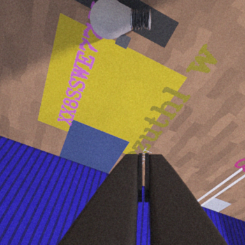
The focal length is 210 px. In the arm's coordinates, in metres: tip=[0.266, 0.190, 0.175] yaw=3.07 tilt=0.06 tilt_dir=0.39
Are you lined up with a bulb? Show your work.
Bulb: at (117, 18)
Where the gripper would land: (151, 58)
Error right in the image: about -0.024 m
Error up in the image: about 0.037 m
Image right, in the arm's axes = (cos(yaw), sin(yaw)) = (cos(3.07), sin(3.07)) = (-0.997, 0.072)
Image up, in the arm's axes = (-sin(yaw), cos(yaw)) = (-0.072, -0.997)
Move = error right * image right + error up * image up = -0.024 * (-0.997, 0.072) + 0.037 * (-0.072, -0.997) = (0.021, -0.039) m
New position = tip + move = (0.266, 0.190) + (0.021, -0.039) = (0.287, 0.151) m
Distance to move = sqrt(0.021^2 + (-0.039)^2) = 0.044 m
Lined up (within 0.02 m)? 0.044 >= 0.02, so no
